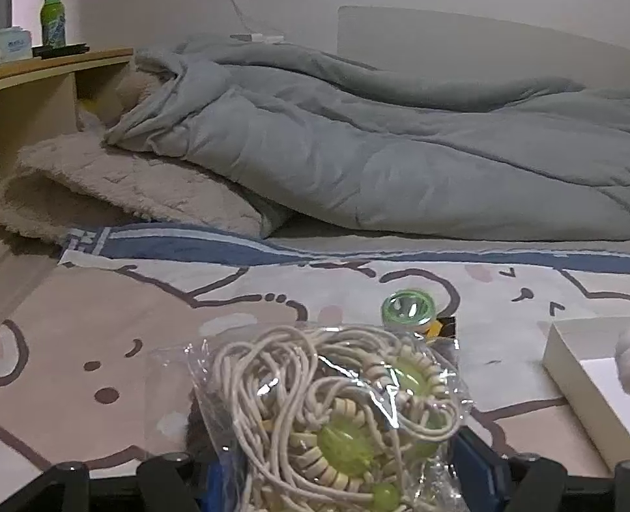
From where this photo was taken, how far away is the spot at pixel (606, 76), in m? 1.184
Estimate depth: the bear-print blanket at (27, 368). Answer in m. 0.419
Quick one: the grey quilt at (451, 159) or the spot at pixel (558, 28), which is farther out from the camera? spot at pixel (558, 28)
distance camera the small green-topped toy at (409, 311)
Answer in m. 0.441
